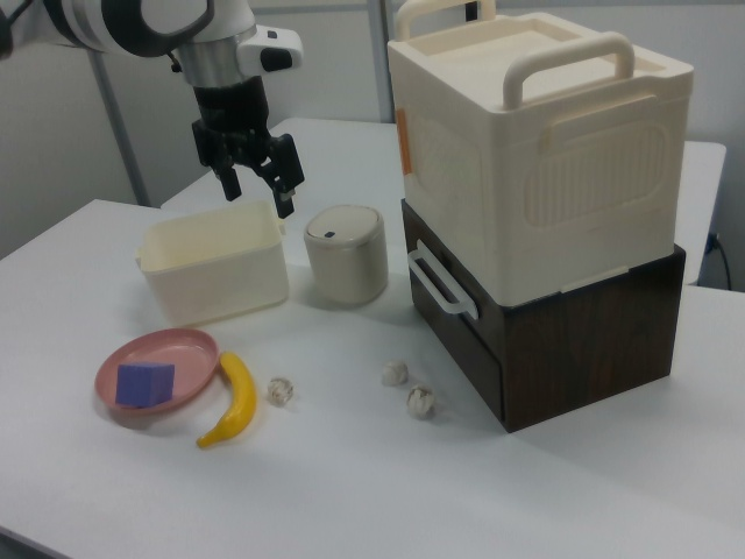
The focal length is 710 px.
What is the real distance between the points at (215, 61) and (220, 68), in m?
0.008
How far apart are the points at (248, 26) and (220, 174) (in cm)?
20.2
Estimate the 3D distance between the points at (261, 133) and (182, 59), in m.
0.112
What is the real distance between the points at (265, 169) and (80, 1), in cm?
25.6
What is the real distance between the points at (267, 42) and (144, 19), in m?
0.143
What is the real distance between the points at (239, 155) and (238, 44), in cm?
13.1
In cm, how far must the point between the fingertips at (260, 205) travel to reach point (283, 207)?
5.3
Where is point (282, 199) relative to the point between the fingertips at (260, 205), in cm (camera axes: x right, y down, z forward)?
3.3, -0.2, -4.8
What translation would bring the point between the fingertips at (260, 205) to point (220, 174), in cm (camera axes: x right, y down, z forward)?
-4.9, -3.9, 0.2
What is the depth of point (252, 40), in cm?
72.4
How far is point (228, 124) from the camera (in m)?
0.765
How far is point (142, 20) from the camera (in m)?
0.619
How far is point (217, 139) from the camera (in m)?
0.828
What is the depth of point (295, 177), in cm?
80.1
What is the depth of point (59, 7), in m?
0.646
